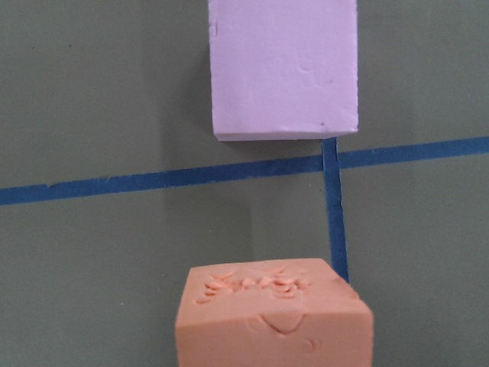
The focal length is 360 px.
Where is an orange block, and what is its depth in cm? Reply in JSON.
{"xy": [274, 315], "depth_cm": 11.1}
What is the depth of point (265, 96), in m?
0.15
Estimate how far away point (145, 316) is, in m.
0.21
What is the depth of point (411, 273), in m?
0.22
